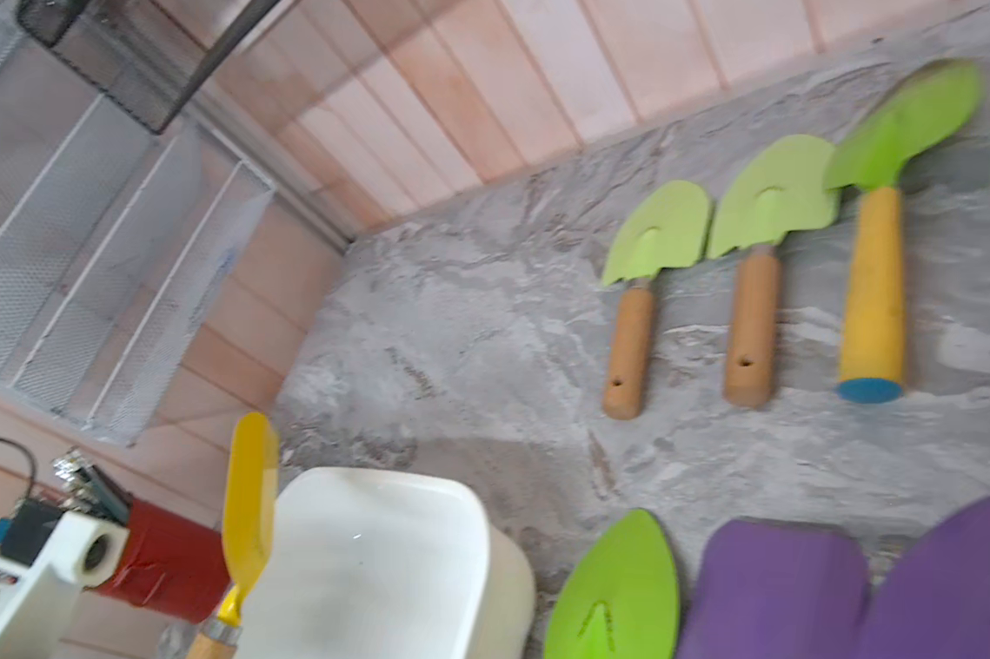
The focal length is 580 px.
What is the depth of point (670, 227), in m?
0.399
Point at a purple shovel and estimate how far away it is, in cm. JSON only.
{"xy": [767, 642], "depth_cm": 23.9}
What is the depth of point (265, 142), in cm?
74.6
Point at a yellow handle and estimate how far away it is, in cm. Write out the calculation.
Position in the image: (872, 342)
Edges: (869, 402), (878, 189)
Size in pixels = √((878 − 869)² + (402 − 189)²) = 213 px
Actual size ≈ 10.2 cm
Depth = focal length × actual size / size in pixels = 580 × 10.2 / 213 = 27.8 cm
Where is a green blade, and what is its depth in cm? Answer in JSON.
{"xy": [611, 635], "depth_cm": 28.2}
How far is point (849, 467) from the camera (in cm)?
27.1
